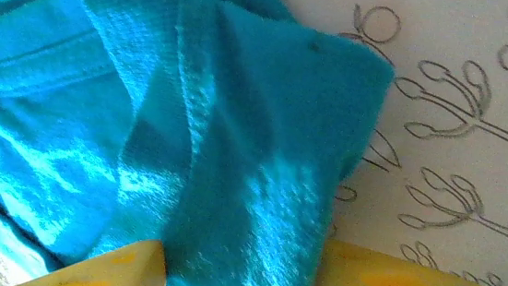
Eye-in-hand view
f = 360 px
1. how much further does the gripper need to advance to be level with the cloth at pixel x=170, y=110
0.01 m
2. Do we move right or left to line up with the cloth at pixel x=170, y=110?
left
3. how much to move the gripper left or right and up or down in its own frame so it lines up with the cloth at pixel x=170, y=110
left by 0.02 m, then up by 0.04 m
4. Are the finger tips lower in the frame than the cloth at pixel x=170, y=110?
yes
